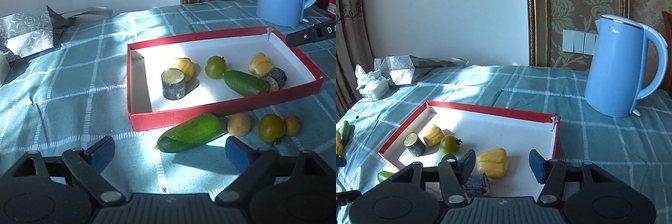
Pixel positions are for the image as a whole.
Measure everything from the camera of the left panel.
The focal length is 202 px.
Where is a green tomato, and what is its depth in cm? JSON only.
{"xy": [215, 67], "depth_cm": 30.7}
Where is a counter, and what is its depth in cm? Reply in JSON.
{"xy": [69, 80], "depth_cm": 35.4}
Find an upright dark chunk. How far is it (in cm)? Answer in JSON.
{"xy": [173, 84], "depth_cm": 27.3}
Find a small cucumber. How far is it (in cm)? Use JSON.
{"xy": [245, 83], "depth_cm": 27.0}
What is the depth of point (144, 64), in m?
0.371
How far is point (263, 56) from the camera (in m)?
0.325
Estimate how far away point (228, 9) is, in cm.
59.2
